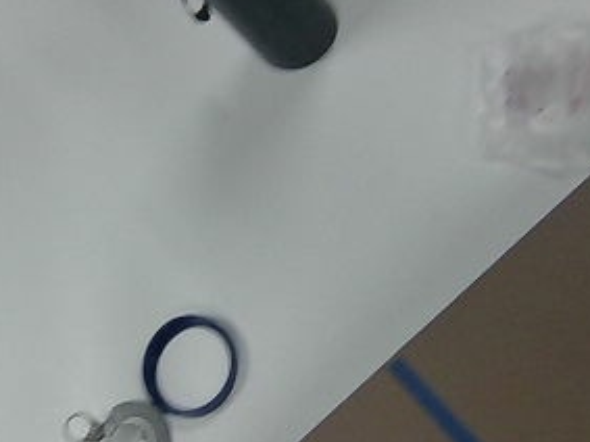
Input: how far apart the surface at 171,1 and the surface at 532,361
Report lengths in inches. A rough figure will do. Write numbers in words.
Output: Twenty inches
Input: how far apart the surface at 438,307 and the surface at 282,17
Report lengths in inches. A rough figure will do. Write numbers in words.
Output: Nine inches
Input: how far apart the surface at 251,434 and the surface at 69,155
Report lengths in inches. A rough figure will do. Write numbers in words.
Output: Twelve inches
Input: Looking at this photo, what's the depth of the surface at 251,434 (inches)? A rough figure will do. Write numbers in words.
Output: Twenty-six inches
Input: Which of these is closer to the viewer: the surface at 532,361 or the surface at 69,155?
Output: The surface at 532,361
Input: For this photo, is the surface at 171,1 or the surface at 438,307 closer to the camera?
Output: The surface at 438,307
Input: What depth does the camera see the surface at 282,17 at (inches)? A rough figure will do. Write numbers in words.
Output: Twenty-eight inches
